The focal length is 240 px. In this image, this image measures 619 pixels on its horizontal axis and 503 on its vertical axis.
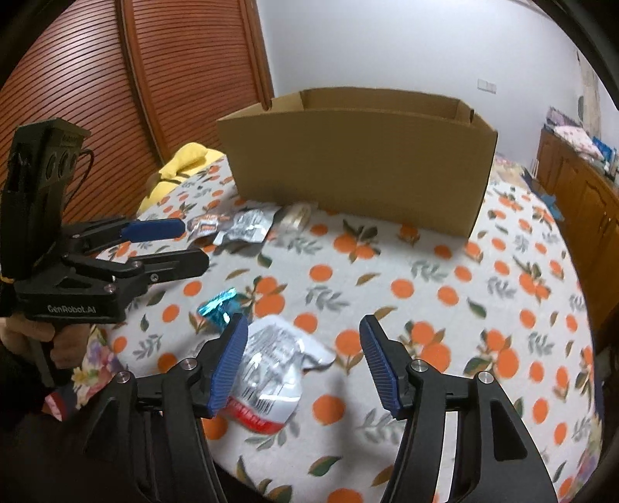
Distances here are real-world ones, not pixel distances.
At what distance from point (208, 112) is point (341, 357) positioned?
3.597 ft

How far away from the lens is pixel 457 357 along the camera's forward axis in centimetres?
13.5

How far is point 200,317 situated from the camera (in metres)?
0.19

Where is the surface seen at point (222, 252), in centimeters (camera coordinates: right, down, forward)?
(-9.0, -0.4, 25.3)

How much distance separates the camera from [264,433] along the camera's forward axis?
121mm

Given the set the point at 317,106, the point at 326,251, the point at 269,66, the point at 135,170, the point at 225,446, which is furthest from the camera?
the point at 269,66

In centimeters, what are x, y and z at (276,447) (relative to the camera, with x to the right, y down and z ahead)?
(-1.7, 12.0, 11.3)

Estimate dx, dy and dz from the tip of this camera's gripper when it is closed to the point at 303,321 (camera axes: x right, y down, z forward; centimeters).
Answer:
(-0.1, 1.4, 5.1)

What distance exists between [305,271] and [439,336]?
0.13 metres

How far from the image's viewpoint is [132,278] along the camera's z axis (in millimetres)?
109

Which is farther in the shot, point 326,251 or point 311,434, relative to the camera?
point 326,251

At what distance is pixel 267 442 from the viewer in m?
0.12

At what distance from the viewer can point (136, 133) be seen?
62.7 cm

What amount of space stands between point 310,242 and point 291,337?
11.0 cm

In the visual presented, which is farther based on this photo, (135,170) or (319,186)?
(135,170)

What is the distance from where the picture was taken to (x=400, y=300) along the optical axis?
0.591 ft

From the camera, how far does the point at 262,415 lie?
0.390ft

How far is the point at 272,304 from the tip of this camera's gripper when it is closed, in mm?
72

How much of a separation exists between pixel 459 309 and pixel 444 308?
0.047 ft

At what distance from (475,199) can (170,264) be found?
10.11 inches

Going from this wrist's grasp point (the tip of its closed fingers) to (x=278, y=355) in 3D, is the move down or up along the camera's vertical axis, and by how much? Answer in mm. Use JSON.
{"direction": "down", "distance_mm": 26}

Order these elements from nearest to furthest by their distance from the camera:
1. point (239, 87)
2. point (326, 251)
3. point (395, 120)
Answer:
point (395, 120) → point (326, 251) → point (239, 87)

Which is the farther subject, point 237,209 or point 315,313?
point 237,209

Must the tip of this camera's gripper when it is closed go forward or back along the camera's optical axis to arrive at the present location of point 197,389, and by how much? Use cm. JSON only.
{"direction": "back", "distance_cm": 6.3}

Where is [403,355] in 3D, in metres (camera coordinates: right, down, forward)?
(0.038, 0.037, 0.079)

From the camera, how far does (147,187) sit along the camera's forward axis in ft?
1.87

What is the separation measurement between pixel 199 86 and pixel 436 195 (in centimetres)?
104.5
